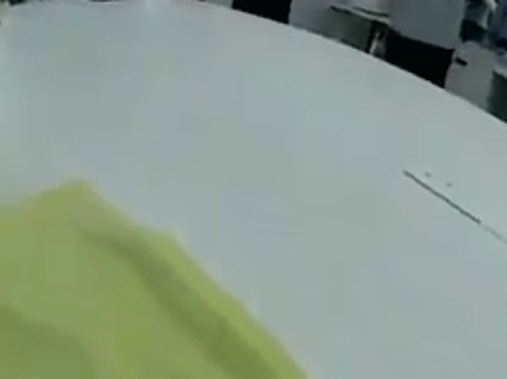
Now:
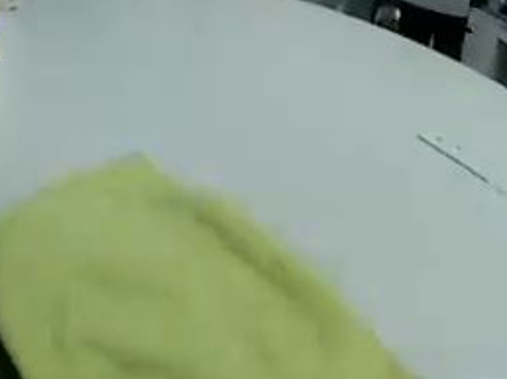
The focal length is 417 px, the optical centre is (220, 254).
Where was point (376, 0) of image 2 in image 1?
[372, 30]
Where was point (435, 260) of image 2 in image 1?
[413, 317]
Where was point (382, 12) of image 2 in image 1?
[376, 42]
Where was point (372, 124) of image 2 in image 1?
[352, 157]
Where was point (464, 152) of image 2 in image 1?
[454, 189]
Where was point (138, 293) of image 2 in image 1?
[49, 349]
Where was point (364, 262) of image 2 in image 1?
[326, 320]
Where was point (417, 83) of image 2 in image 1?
[406, 113]
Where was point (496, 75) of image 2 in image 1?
[490, 108]
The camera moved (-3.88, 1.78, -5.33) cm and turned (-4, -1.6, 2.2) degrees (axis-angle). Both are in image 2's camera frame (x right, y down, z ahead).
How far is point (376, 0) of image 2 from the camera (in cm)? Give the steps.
Same point in image 1: (372, 30)
Lens distortion: too large to triangulate
Depth ≈ 276.2 cm
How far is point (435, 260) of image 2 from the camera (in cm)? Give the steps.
Same point in image 1: (413, 317)
Lens distortion: too large to triangulate
Depth ≈ 36.5 cm
